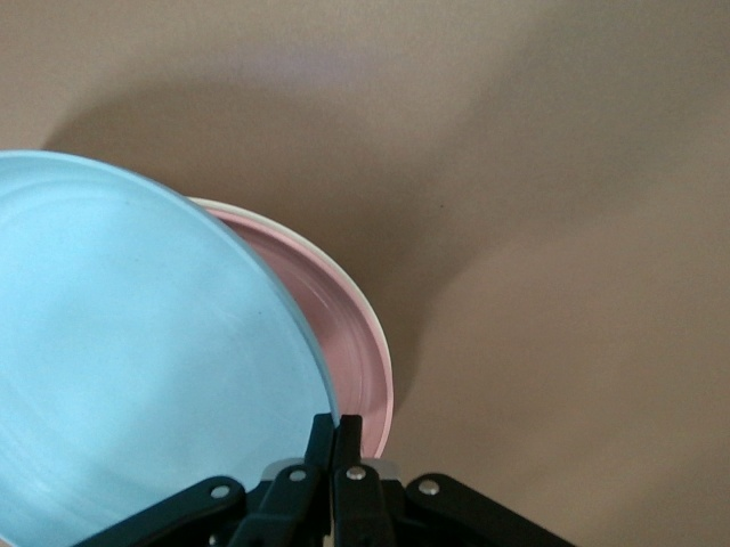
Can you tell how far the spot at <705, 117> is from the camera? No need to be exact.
0.20 meters.

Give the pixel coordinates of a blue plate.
<138, 365>

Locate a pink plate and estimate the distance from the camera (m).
<335, 331>, 0.22 meters

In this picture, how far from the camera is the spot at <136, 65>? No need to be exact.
0.18 meters.

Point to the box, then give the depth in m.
No box in view.

